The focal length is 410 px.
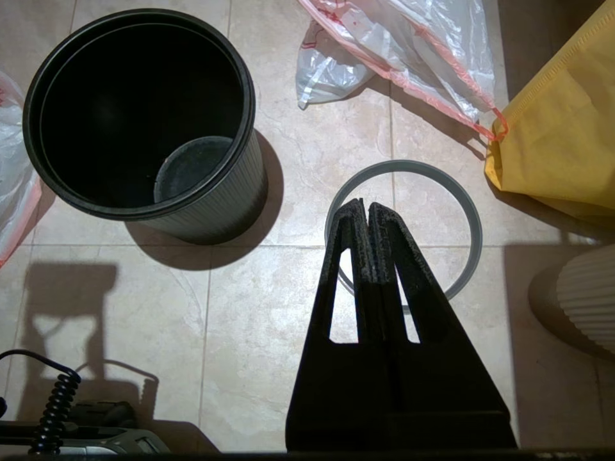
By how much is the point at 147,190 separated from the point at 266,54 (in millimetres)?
336

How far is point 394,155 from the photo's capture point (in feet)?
2.270

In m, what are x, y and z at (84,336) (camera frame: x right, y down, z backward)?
(-0.350, 0.167, -0.664)

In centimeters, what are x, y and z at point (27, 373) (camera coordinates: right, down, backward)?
(-43.7, 22.4, -66.1)

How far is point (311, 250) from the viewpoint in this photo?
2.194ft

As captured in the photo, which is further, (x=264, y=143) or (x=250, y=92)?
(x=264, y=143)

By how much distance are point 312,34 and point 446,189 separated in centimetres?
34.8

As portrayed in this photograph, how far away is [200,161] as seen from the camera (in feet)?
2.323

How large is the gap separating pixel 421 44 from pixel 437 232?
289mm

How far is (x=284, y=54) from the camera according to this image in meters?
0.768

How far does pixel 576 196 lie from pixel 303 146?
1.389ft

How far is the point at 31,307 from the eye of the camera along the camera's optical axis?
682mm

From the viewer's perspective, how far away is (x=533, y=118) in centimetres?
54.1

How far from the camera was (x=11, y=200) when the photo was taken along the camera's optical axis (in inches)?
28.42

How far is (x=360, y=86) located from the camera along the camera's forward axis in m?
0.727

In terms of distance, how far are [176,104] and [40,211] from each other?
0.314 meters

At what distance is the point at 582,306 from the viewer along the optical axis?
494 mm

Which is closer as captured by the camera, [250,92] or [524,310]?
[250,92]

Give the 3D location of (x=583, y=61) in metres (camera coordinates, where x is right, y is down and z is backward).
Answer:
(0.316, -0.194, -0.446)

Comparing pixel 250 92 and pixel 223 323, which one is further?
pixel 223 323

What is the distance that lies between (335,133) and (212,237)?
27.4cm
